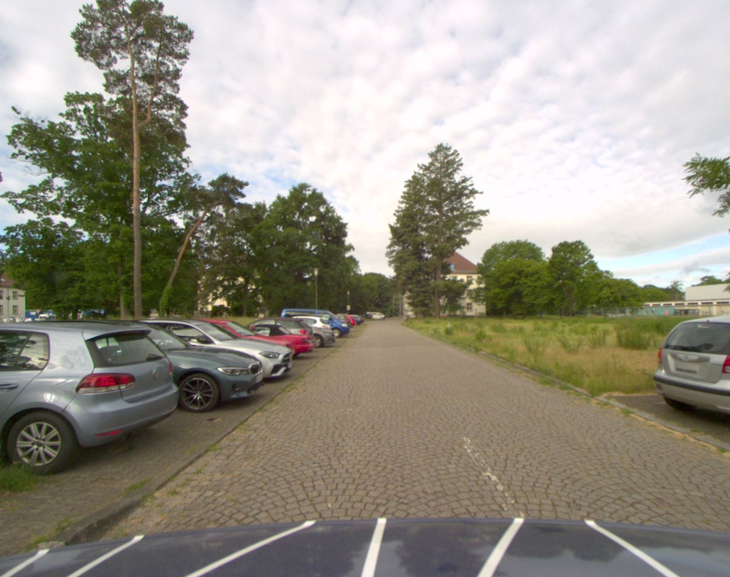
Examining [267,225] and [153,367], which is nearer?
[153,367]

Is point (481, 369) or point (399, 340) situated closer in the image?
point (481, 369)

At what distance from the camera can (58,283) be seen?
229ft

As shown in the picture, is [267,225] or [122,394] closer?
[122,394]

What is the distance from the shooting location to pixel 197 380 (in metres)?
6.47

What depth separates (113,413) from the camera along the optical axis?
4.20m

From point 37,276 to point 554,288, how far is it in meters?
79.5

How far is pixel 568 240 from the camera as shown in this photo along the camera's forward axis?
5693cm

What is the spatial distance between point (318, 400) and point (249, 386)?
158 centimetres

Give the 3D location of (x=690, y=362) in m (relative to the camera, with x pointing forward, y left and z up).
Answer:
(5.34, -4.50, -1.02)

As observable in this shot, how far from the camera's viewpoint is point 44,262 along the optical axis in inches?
2518

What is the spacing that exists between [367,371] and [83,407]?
8212mm

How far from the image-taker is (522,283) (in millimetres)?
67958

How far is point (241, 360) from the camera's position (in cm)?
770

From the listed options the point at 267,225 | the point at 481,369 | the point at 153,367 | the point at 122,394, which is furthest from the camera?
the point at 267,225

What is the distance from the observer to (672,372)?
554 cm

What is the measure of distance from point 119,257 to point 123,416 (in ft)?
170

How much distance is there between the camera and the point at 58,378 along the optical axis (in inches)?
161

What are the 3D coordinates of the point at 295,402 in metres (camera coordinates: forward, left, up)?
(7.94, 1.35, -2.26)

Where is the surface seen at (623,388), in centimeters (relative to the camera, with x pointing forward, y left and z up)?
(772, -516, -198)

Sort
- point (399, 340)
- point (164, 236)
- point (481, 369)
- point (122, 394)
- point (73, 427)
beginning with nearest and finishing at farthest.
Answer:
1. point (73, 427)
2. point (122, 394)
3. point (481, 369)
4. point (399, 340)
5. point (164, 236)

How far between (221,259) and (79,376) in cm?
5174

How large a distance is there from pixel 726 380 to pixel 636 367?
7.34 meters
